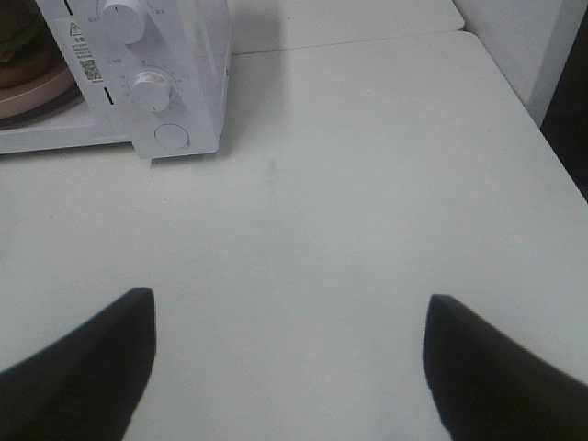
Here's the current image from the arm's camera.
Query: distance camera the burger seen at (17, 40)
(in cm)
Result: 54.5
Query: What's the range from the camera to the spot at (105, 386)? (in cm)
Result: 9.3
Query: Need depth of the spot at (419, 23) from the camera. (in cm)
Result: 69.7
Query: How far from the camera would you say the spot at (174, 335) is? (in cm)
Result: 39.7
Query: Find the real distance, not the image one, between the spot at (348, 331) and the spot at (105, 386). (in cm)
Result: 31.0
